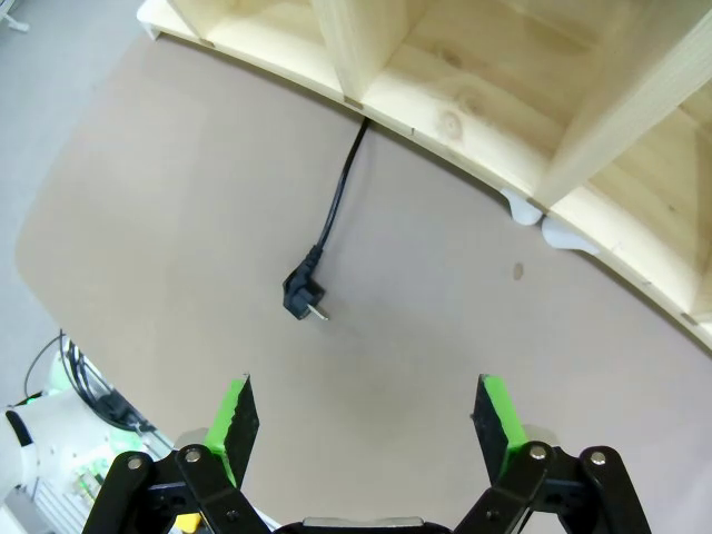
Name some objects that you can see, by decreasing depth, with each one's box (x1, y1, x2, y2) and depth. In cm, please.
- wooden shelf: [137, 0, 200, 42], 40.2 cm
- black power plug: [283, 118, 369, 320], 35.9 cm
- wooden shelf: [206, 0, 343, 98], 35.1 cm
- wooden shelf: [363, 0, 617, 195], 31.8 cm
- wooden shelf: [552, 83, 712, 315], 28.7 cm

